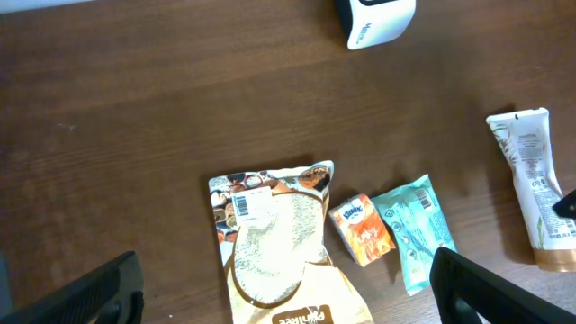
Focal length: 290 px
Question: Treating the picture as a map oriented with south at the top, which is further south: the tube near (520, 127) or the barcode near (420, 193)?
Answer: The tube.

Question: If a push sent the barcode near (420, 193) sliding toward the tube near (520, 127), which direction would it head from the camera's viewpoint, right or left?
Answer: Right.

Question: If the barcode near (420, 193) gets towed away from the middle of the image, which side goes last, left or right?
Answer: Left.

Question: Of right or left, which half of the picture lacks the tube near (520, 127)?
Answer: Left.

